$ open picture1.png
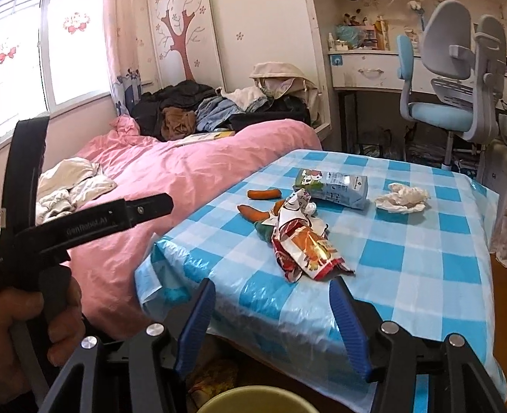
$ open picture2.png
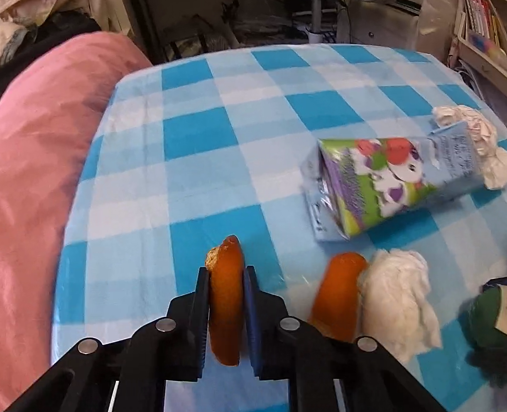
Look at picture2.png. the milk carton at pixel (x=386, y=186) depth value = 10.0 centimetres
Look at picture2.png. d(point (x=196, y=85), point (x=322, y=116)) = 13.1 centimetres
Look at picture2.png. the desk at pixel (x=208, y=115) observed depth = 20.7 centimetres
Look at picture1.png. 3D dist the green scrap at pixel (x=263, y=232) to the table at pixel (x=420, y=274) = 22.0 centimetres
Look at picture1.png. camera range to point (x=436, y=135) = 117.8 centimetres
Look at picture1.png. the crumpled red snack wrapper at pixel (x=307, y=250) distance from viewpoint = 27.3 centimetres
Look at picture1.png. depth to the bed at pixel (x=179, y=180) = 51.2 centimetres
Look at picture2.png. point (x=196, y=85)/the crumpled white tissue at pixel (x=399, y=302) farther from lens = point (x=196, y=85)
